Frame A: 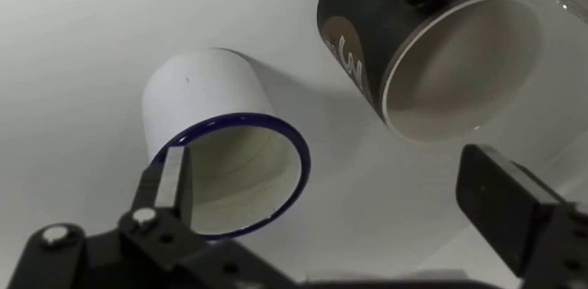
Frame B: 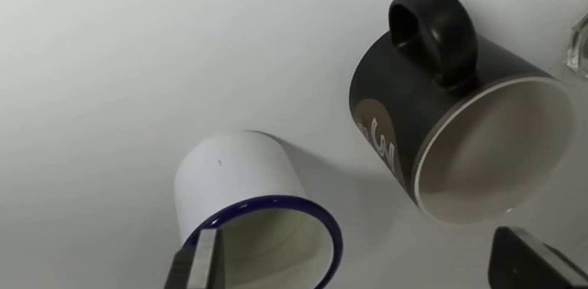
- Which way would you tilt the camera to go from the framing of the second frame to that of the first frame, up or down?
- down
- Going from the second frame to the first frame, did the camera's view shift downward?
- yes
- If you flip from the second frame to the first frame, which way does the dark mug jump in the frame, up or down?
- up
